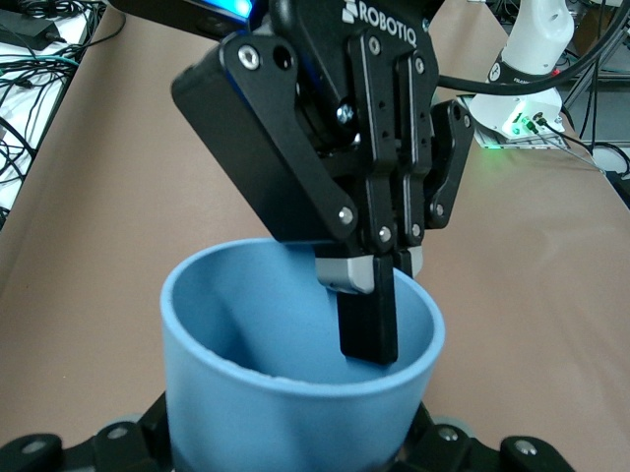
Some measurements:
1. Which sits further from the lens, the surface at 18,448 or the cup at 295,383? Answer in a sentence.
Between the surface at 18,448 and the cup at 295,383, the one that lies farther from the camera is the surface at 18,448.
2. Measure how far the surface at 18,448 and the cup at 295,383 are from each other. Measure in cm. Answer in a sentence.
Going straight from the surface at 18,448 to the cup at 295,383 covers 8.0 centimeters.
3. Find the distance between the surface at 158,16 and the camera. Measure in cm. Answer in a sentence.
The range from the camera to the surface at 158,16 is 16.7 centimeters.
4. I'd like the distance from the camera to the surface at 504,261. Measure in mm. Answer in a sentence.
Looking through the camera, the surface at 504,261 is about 682 millimeters away.
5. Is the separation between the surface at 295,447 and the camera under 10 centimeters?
Yes.
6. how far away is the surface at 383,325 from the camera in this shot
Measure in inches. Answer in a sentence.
From where the picture was taken, the surface at 383,325 is about 4.9 inches away.
